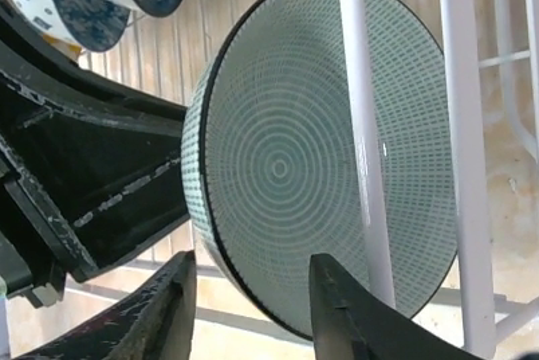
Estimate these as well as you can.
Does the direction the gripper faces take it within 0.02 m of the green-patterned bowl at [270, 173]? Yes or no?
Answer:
Yes
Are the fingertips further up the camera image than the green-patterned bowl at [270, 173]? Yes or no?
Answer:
No
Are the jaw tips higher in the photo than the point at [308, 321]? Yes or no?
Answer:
Yes
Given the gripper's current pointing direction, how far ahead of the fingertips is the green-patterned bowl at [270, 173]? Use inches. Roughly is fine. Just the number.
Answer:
1
